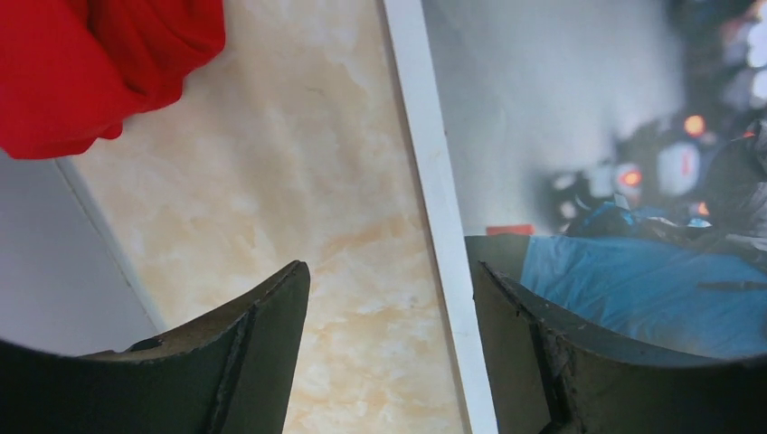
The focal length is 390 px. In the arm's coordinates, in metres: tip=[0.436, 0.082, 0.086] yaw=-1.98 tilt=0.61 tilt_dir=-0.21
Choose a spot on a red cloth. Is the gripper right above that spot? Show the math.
Red cloth: pixel (99, 56)
Where the gripper would land: (406, 221)
Error right in the picture ≈ -0.105 m
Error up in the picture ≈ 0.076 m
Picture right, in the arm's axes = (cos(yaw), sin(yaw)) = (cos(-1.98), sin(-1.98)) = (-0.398, -0.917)
Picture up, in the arm's axes = (-sin(yaw), cos(yaw)) = (0.917, -0.398)
Move = error right × picture right + error up × picture up = -0.105 × (-0.398, -0.917) + 0.076 × (0.917, -0.398) = (0.111, 0.066) m
Target = tip + move = (0.436, 0.082) + (0.111, 0.066) = (0.547, 0.148) m
Distance to move = √(0.111² + 0.066²) = 0.129 m
Lined up (within 0.02 m)? 0.129 ≥ 0.02, so no
